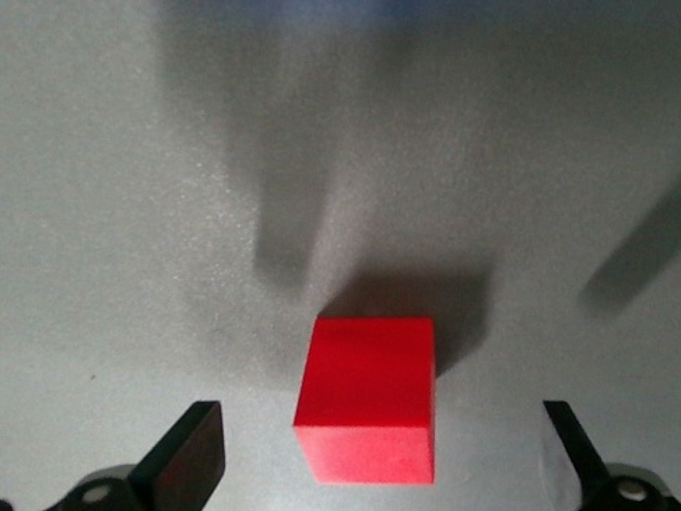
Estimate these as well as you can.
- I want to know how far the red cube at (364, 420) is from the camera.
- Approximately 13.6 cm
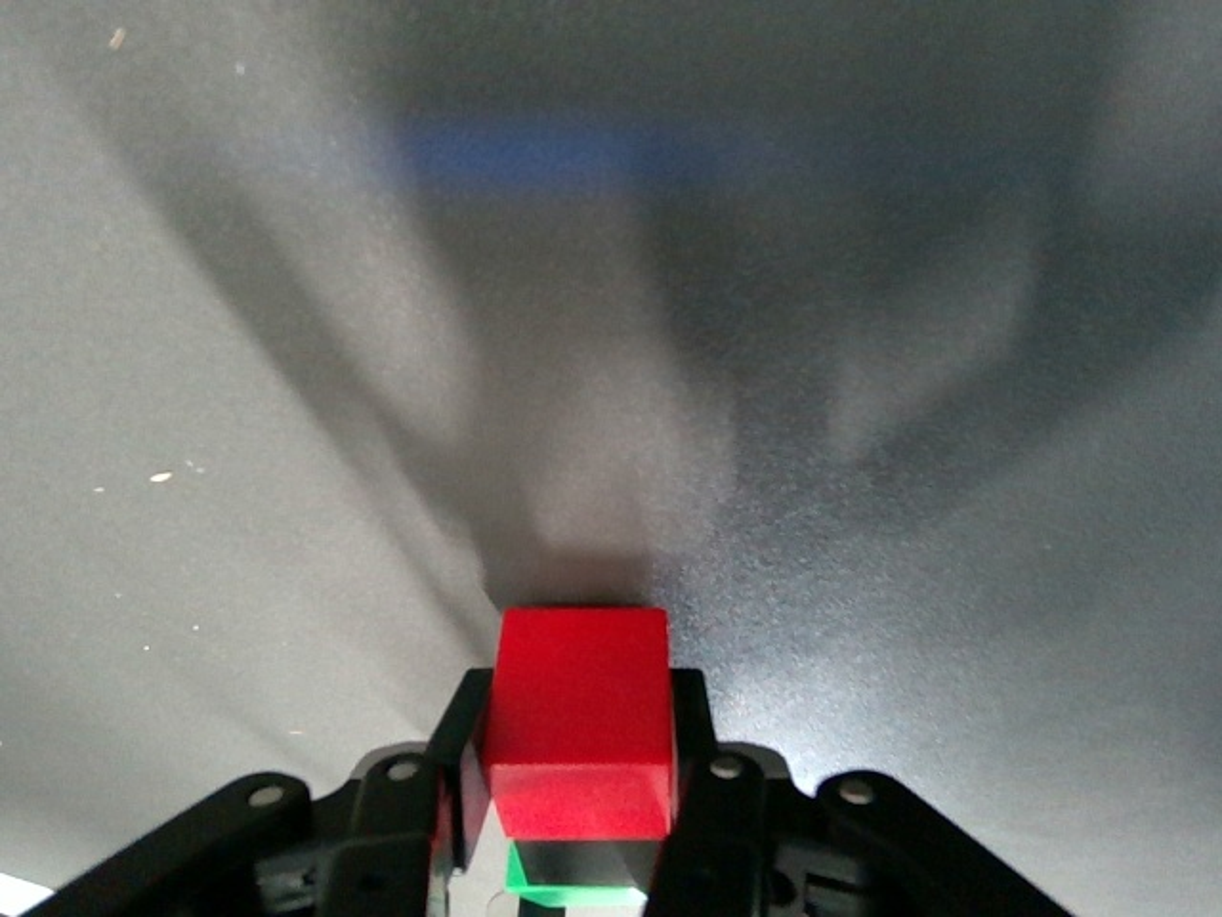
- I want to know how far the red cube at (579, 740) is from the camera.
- Approximately 13.6 cm
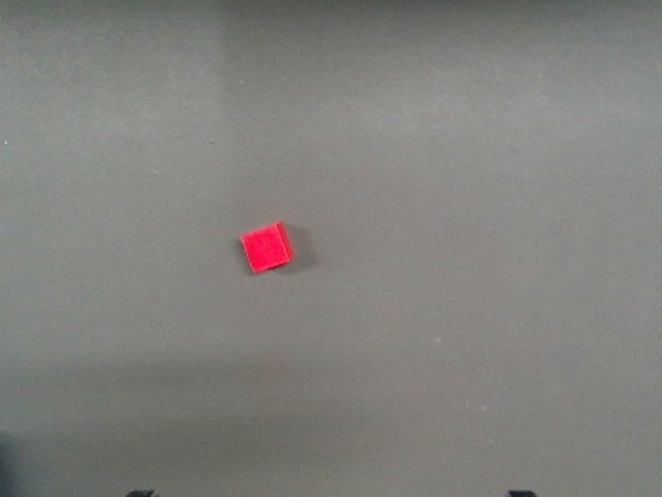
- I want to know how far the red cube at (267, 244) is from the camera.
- Approximately 56.1 cm
